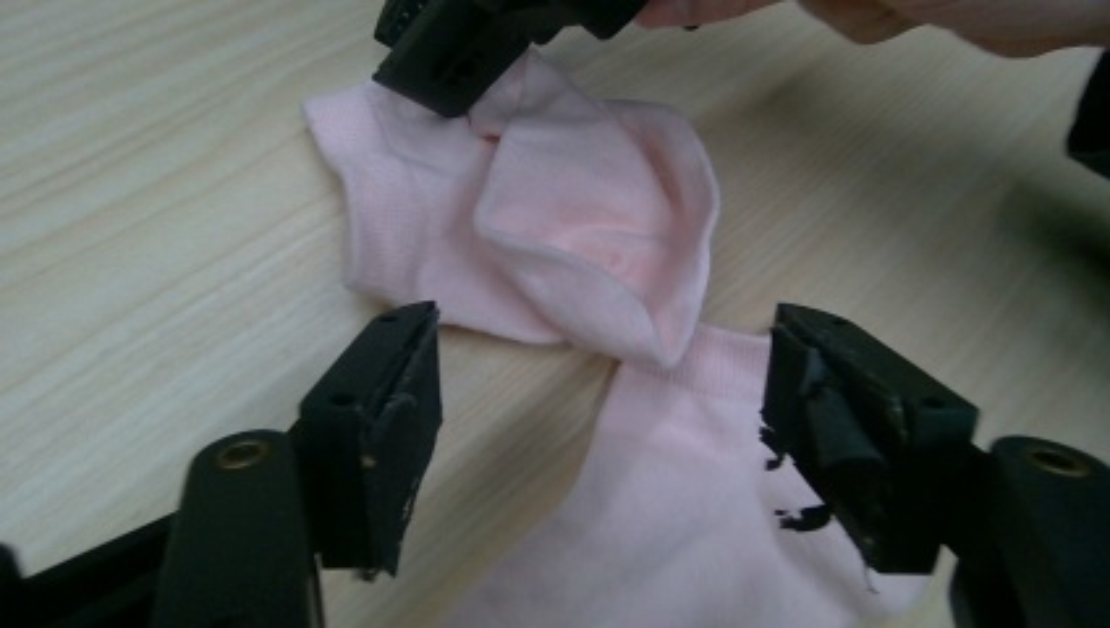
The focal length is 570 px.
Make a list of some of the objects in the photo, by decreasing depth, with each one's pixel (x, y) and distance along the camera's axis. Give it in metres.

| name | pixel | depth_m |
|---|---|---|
| pink sock | [543, 213] | 0.156 |
| pink sock | [668, 519] | 0.141 |

